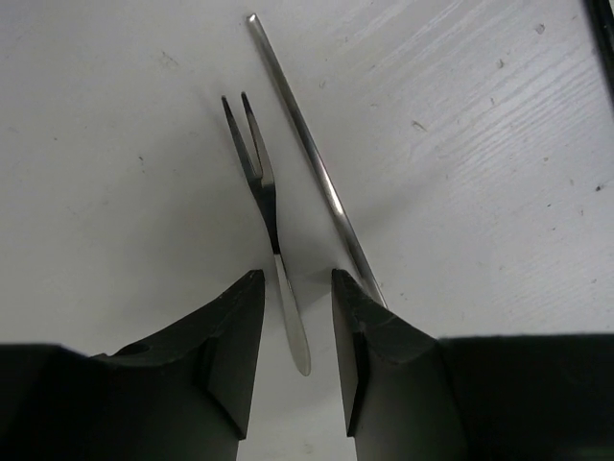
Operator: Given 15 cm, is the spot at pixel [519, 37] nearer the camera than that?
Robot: yes
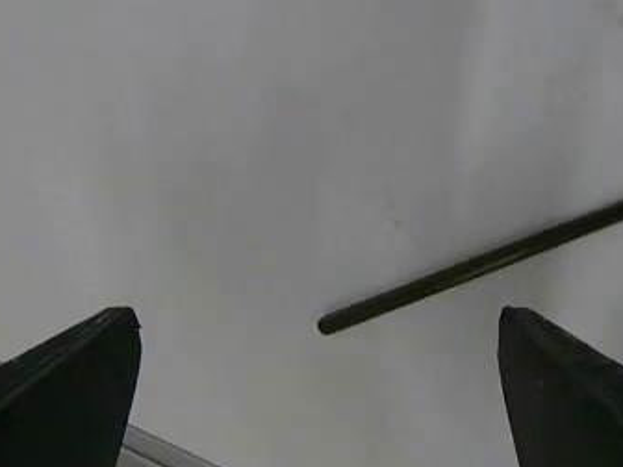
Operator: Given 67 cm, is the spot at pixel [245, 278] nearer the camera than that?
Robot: yes
